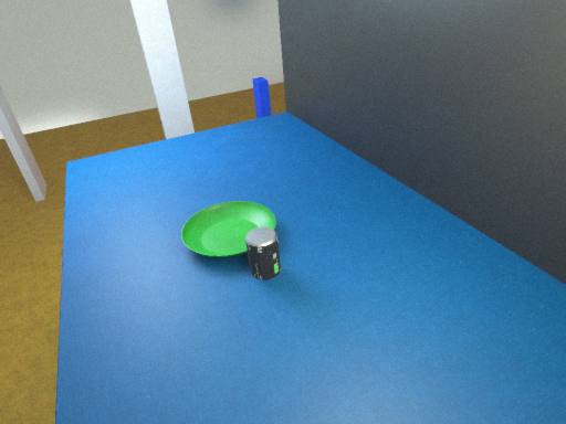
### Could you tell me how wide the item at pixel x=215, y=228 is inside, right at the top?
10.1 in.

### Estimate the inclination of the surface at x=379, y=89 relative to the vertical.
0°.

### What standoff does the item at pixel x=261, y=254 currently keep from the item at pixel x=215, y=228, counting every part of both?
0.8 in.

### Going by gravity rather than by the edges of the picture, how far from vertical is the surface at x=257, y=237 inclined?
89°.

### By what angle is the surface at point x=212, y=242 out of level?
0°.

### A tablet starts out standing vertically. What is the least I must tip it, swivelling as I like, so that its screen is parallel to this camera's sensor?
33°.

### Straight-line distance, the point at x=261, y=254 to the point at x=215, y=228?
11.4 in.

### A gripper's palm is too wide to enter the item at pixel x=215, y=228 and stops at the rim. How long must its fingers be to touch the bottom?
1.3 in.

